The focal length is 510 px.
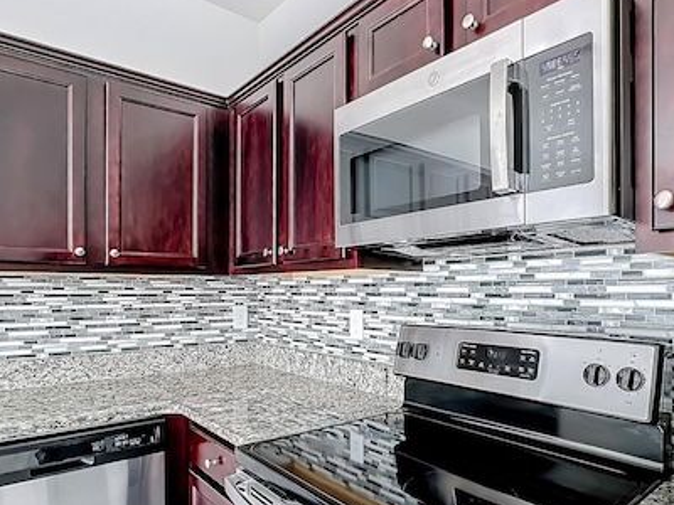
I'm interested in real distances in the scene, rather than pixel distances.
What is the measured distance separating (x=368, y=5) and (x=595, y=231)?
0.87 metres

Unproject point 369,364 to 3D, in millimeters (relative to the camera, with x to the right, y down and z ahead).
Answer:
(123, 409, 1819)

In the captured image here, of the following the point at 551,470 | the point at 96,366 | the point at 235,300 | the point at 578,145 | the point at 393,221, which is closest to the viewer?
the point at 578,145

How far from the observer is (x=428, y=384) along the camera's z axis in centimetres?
148

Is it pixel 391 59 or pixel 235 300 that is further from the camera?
pixel 235 300

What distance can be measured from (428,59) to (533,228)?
0.51 metres

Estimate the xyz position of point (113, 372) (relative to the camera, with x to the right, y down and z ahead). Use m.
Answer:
(-0.92, 0.51, 2.15)

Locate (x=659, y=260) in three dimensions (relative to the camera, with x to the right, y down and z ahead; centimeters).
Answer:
(71, 2, 108)

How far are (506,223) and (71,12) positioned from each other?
2.07m

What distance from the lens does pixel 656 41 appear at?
2.80 ft

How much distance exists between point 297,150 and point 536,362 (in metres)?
1.03

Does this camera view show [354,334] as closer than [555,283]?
No

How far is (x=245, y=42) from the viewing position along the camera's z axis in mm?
2675

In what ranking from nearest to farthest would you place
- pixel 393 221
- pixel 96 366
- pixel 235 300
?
1. pixel 393 221
2. pixel 96 366
3. pixel 235 300

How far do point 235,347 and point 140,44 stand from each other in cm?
144

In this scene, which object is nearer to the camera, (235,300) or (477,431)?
(477,431)

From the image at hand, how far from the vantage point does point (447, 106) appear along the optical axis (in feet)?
3.74

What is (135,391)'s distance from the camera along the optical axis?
191cm

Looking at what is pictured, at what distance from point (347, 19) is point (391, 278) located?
825mm

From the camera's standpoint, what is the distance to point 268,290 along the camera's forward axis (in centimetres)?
248

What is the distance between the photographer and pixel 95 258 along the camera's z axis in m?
1.90

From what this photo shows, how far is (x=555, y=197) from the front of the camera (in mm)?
920

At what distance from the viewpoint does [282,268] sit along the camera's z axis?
6.04ft
